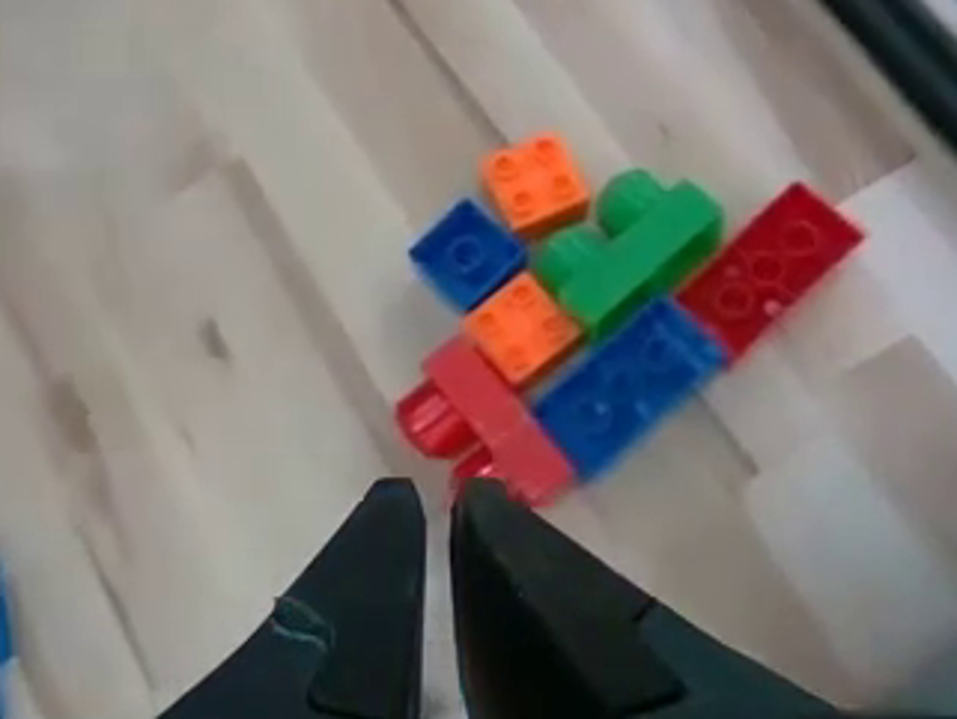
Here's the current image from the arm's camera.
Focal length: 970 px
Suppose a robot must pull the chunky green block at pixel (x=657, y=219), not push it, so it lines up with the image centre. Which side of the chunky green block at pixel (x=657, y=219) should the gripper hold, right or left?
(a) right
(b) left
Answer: b
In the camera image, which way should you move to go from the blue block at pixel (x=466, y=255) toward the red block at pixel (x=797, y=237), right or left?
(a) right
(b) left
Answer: a
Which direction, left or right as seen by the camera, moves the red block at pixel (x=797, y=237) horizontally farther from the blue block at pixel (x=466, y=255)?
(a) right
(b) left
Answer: a
